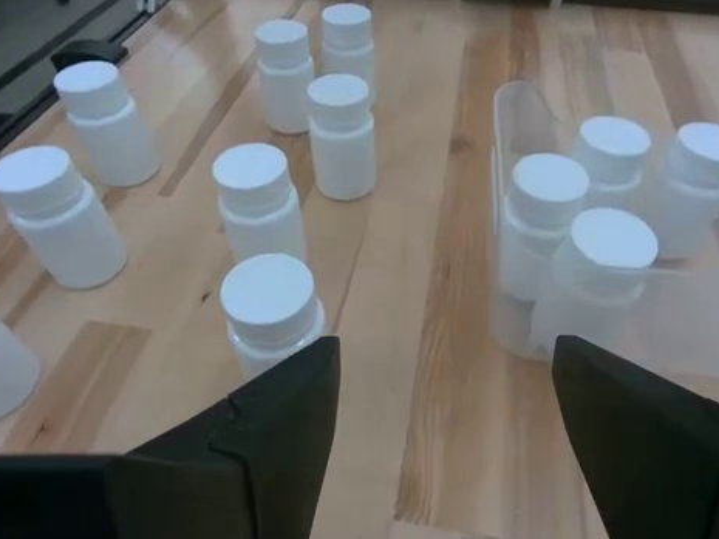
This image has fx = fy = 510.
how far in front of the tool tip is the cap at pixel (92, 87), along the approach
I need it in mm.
around 211 mm
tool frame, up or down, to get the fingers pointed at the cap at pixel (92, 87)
up
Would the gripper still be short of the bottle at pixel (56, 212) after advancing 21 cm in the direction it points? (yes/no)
no
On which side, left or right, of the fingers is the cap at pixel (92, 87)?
left
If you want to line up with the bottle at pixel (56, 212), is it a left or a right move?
left
